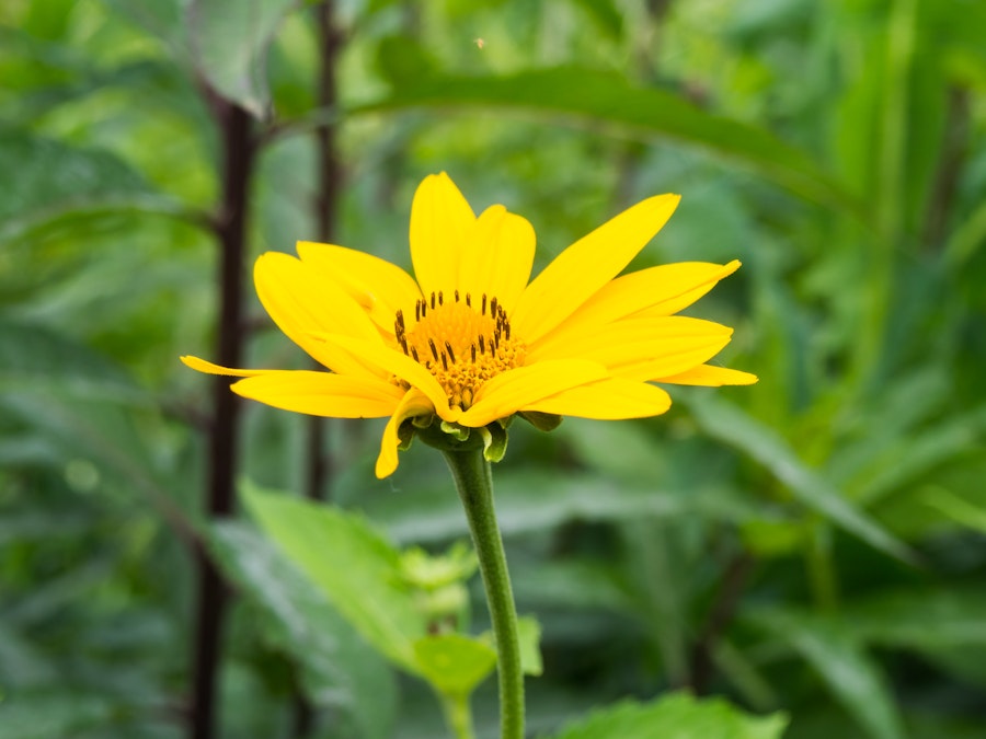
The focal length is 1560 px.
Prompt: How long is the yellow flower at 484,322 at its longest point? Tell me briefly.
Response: around 6.1cm

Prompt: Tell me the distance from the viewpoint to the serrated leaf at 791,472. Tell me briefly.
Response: About 29.3cm.

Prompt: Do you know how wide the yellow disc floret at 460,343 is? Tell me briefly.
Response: About 1.6cm across.

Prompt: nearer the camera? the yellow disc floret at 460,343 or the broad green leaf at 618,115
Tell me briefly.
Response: The yellow disc floret is nearer.

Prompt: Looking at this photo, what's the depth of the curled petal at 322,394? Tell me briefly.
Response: Depth: 16.4cm.

